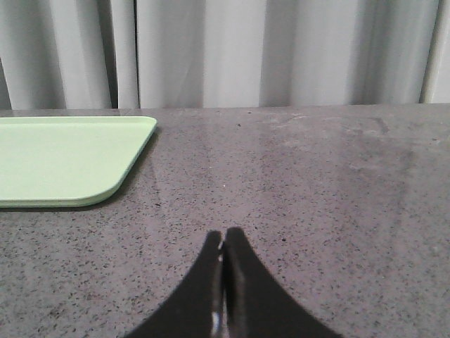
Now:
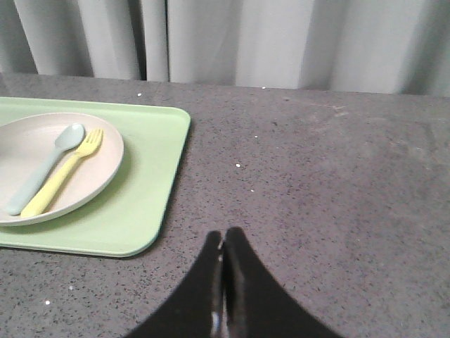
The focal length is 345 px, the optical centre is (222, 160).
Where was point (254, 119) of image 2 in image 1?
[219, 123]
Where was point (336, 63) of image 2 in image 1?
[290, 83]
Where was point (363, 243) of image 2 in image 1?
[327, 187]
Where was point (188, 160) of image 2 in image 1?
[154, 148]
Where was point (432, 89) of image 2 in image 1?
[379, 100]
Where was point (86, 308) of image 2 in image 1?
[35, 246]
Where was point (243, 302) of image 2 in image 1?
on the gripper
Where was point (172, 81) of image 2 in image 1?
[142, 107]
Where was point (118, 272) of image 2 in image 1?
[75, 220]
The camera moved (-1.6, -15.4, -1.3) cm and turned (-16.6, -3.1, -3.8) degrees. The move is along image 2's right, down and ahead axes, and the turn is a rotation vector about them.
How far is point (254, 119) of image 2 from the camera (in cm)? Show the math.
Same point in image 1: (219, 123)
Lens distortion: small
Without the rotation = (219, 123) rotated by (16.6, 3.1, 3.8) degrees = (244, 16)
Shift in y = 16 - 119 = -103 px
Pixels from centre = 16 - 160 = -144 px
Depth = (focal length * move down - pixels from centre * move ahead) / shift = (345 * (-15.4) - (-144) * (-1.3)) / (-103) = (-5313 - 187.2) / (-103) = -5500.2 / (-103) = 53.4 cm
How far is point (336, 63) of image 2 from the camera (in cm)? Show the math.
Same point in image 1: (290, 83)
Lens distortion: small
Without the rotation = (290, 83) rotated by (16.6, 3.1, 3.8) degrees = (328, -28)
Shift in y = -28 - 63 = -91 px
Pixels from centre = -28 - 160 = -188 px
Depth = (focal length * move down - pixels from centre * move ahead) / shift = (345 * (-15.4) - (-188) * (-1.3)) / (-91) = (-5313 - 244.4) / (-91) = -5557.4 / (-91) = 61.1 cm
